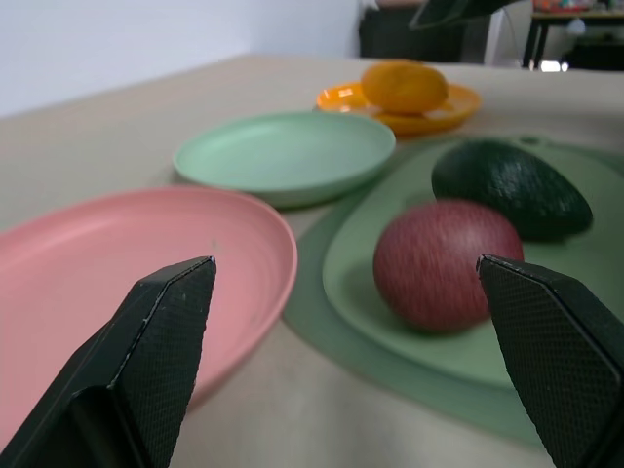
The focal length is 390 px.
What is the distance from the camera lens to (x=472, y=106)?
422 millimetres

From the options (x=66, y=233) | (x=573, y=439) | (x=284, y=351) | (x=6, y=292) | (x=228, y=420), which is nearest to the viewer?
(x=573, y=439)

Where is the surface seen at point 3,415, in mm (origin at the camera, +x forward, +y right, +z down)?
(146, -119, 70)

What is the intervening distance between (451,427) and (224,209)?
186 millimetres

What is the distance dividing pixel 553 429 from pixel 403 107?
15.93 inches

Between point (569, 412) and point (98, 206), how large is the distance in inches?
11.30

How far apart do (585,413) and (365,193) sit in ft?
0.761

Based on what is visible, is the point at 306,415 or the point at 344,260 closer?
the point at 306,415

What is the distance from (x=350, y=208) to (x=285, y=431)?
16.1 cm

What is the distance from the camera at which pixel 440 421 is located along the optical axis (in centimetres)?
14.1

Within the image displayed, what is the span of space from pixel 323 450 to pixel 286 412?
0.021 meters

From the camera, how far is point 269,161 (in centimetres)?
34.8

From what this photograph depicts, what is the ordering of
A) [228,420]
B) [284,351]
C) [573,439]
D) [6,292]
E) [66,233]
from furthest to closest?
[66,233] → [6,292] → [284,351] → [228,420] → [573,439]

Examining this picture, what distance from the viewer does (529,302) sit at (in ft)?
0.255

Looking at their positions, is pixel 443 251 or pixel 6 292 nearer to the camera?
pixel 443 251

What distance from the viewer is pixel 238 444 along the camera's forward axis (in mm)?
139

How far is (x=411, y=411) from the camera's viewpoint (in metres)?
0.146

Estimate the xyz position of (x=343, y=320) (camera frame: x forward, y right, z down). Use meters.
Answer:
(0.184, 0.015, 0.040)

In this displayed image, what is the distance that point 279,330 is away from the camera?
0.185 meters

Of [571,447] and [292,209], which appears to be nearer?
[571,447]

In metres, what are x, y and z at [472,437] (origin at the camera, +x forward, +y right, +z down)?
(0.135, 0.057, 0.072)

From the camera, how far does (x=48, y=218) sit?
0.833 feet

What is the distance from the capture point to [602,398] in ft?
0.191
